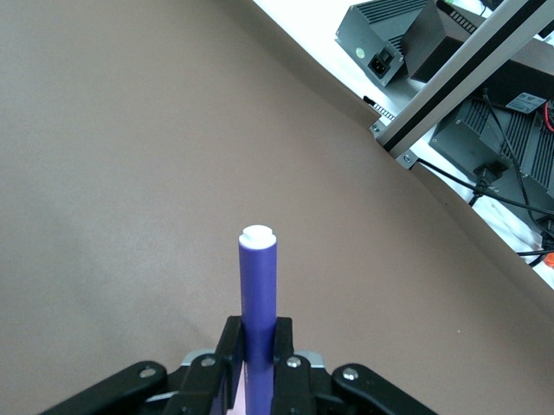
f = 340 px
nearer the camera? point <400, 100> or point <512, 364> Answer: Point <512, 364> is in front.
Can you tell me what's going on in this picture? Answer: A black gripper holds a purple pen-like object with a white tip above a plain brownish-grey surface, with dark electronic boxes and cables beyond a metal frame at the upper right.
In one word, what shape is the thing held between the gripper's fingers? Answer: Cylindrical
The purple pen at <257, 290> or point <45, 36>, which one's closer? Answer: The purple pen at <257, 290> is closer to the camera.
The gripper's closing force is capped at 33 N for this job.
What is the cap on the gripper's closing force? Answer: 33 N
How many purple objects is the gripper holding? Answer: The gripper is holding one purple object.
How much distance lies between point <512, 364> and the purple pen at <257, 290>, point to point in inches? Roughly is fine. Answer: approx 14 inches
